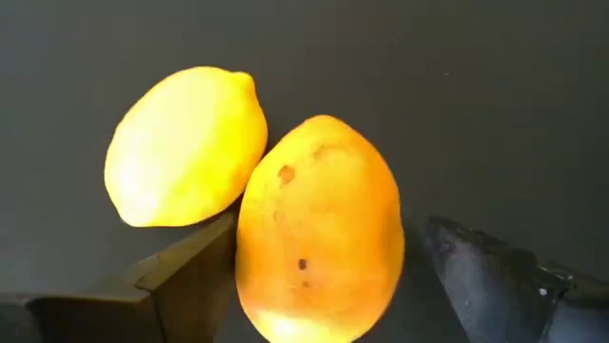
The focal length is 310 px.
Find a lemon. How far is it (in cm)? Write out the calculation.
Pixel: (186, 143)
Edges: (104, 173), (266, 123)
Span in the image = √((266 - 104)² + (173 - 123)²) = 170 px
True span ≈ 5.9 cm
Depth = focal length × true span / span in the image = 310 × 5.9 / 170 = 10.8 cm
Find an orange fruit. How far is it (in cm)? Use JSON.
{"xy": [319, 229], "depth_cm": 8.3}
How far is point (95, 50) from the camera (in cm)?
16.2
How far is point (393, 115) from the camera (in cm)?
14.4
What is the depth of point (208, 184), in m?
0.103
